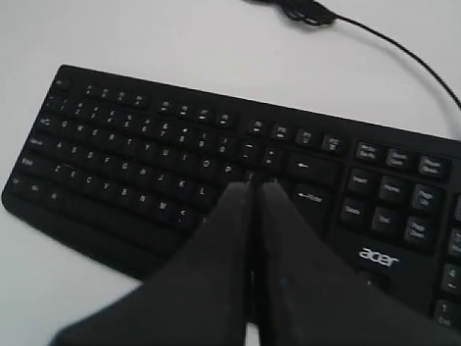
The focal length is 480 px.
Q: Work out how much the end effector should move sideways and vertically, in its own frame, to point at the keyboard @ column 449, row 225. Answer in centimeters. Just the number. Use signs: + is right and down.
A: 11.4, 8.5
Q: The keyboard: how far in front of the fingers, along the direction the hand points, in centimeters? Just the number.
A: 13.3
